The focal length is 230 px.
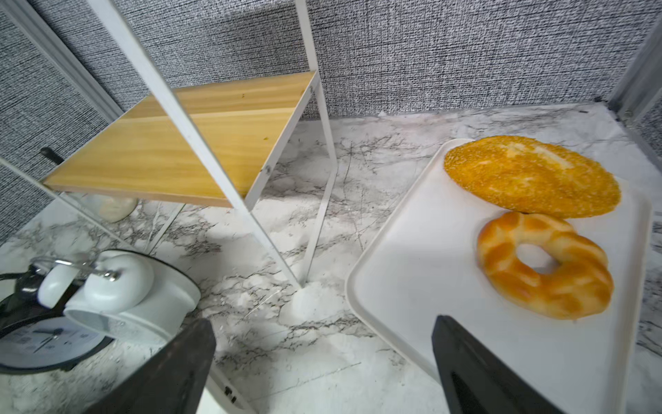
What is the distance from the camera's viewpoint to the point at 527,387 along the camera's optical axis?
61 mm

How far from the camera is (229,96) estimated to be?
304 mm

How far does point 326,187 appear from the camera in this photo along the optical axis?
1.291 ft

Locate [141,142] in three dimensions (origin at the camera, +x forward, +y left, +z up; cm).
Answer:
(28.1, 22.0, 6.6)

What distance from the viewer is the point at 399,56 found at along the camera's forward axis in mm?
433

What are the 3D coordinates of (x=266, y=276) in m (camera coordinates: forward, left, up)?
(0.318, 0.078, -0.096)

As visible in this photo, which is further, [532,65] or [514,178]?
[532,65]

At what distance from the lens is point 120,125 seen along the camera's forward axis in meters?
0.327

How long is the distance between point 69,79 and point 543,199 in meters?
1.055

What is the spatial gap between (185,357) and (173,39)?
64.8 cm

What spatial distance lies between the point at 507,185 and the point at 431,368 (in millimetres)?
204

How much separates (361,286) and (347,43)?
1.328ft

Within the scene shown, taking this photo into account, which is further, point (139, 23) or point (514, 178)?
point (139, 23)

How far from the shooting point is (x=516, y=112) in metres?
0.395

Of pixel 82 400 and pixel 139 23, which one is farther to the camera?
pixel 139 23

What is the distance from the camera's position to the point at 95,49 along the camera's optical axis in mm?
597

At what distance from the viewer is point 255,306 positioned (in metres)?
0.295

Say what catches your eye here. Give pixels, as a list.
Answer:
- ring-shaped bread (544,265)
